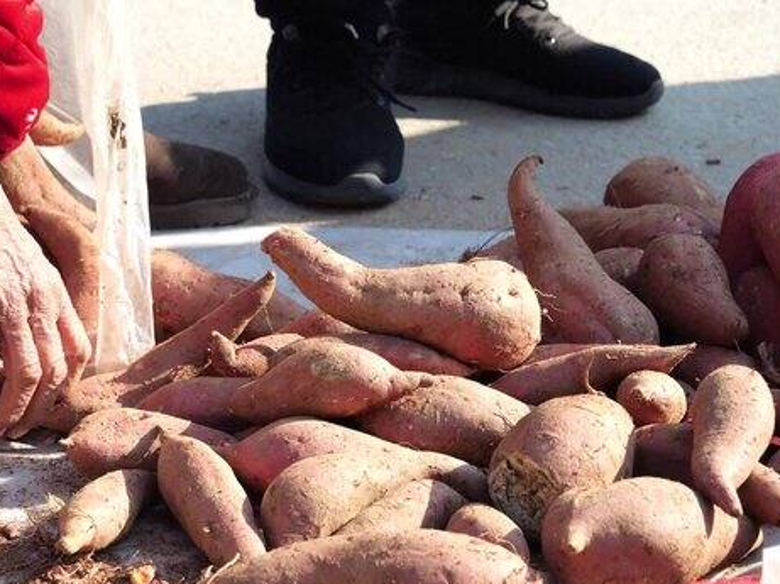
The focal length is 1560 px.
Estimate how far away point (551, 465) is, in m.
1.83
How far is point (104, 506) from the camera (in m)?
1.87
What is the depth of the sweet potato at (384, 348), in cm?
209.2
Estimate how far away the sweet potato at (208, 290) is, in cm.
244.3
